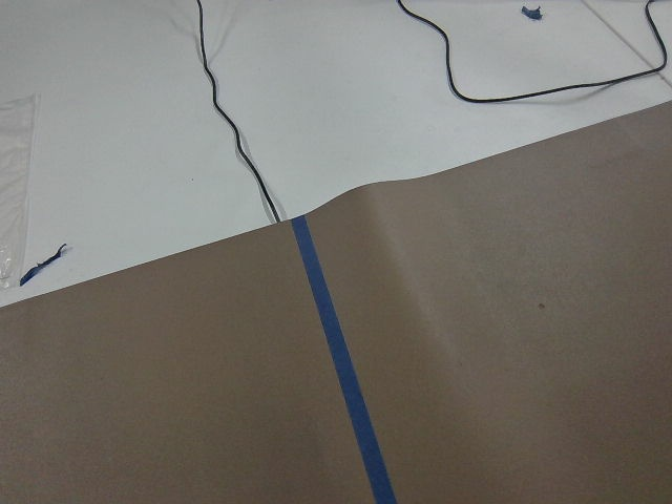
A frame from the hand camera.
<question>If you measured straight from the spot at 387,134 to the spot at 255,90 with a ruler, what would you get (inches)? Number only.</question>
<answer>7</answer>
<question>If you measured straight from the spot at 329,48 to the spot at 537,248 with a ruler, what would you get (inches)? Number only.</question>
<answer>16</answer>
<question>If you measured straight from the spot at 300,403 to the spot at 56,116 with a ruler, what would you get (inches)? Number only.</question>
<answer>21</answer>
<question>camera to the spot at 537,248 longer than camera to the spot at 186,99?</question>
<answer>No.</answer>
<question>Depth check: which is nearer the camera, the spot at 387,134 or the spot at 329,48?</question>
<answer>spot at 387,134</answer>
